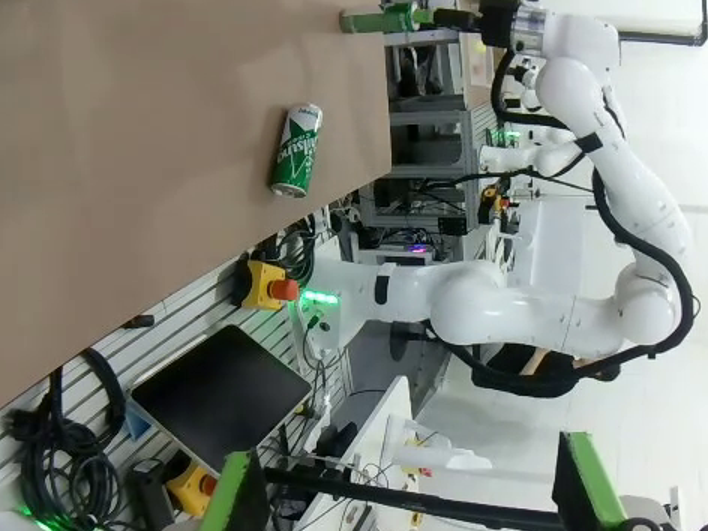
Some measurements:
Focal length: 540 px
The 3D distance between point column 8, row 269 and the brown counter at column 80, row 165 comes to 0.122m.
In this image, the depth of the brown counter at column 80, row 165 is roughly 0.466m.
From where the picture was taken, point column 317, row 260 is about 1.139m away.
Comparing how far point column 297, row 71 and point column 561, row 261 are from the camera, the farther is point column 561, row 261.
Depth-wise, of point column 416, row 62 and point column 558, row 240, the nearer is point column 558, row 240.
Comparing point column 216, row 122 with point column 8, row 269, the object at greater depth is point column 216, row 122.
